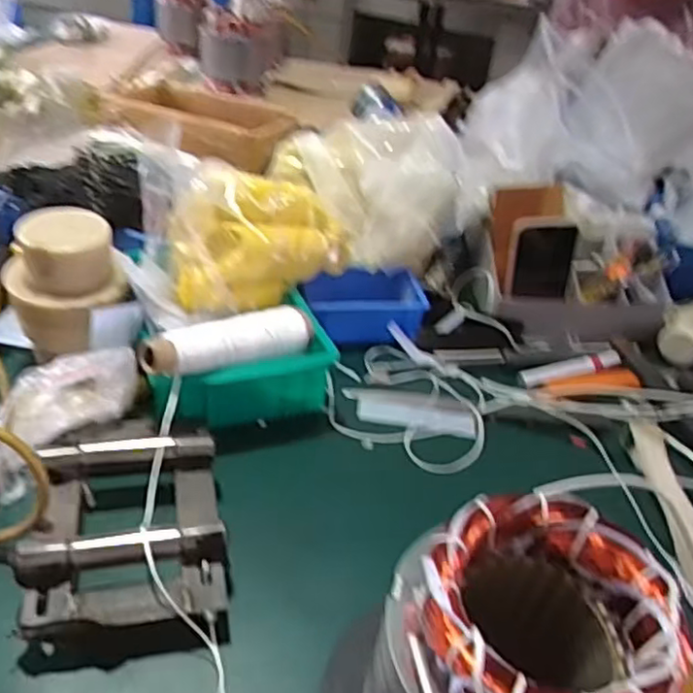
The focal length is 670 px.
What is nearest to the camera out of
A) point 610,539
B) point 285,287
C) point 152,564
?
point 610,539

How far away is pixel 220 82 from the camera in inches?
62.49

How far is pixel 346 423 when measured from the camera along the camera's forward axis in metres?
0.68

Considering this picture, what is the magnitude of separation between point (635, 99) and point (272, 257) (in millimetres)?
879

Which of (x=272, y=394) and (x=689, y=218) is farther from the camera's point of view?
(x=689, y=218)

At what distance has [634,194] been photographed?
1159 mm

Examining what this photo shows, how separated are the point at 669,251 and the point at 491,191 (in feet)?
0.81

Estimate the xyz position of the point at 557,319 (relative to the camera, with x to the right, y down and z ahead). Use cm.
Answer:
(26.6, -3.4, 84.1)

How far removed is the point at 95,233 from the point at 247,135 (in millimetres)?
374

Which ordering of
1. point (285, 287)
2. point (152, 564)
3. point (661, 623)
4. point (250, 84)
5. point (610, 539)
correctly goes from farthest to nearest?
point (250, 84) → point (285, 287) → point (152, 564) → point (610, 539) → point (661, 623)

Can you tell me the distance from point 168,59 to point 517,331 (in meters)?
1.29

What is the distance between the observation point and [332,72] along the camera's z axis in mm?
1658

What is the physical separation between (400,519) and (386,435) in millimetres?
89

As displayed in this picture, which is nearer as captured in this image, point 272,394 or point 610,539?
point 610,539

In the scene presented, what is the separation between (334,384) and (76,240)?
293 mm

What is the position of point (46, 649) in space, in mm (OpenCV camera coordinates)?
(-202, 204, 449)

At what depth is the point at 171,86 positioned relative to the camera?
1088mm

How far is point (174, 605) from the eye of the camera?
0.45 meters

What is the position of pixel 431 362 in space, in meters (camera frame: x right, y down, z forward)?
(0.098, 0.019, 0.774)

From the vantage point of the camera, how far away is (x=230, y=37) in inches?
60.37

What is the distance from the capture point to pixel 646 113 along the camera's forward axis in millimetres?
1189

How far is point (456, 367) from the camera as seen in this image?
0.78 meters

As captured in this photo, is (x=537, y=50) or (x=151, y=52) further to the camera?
(x=151, y=52)
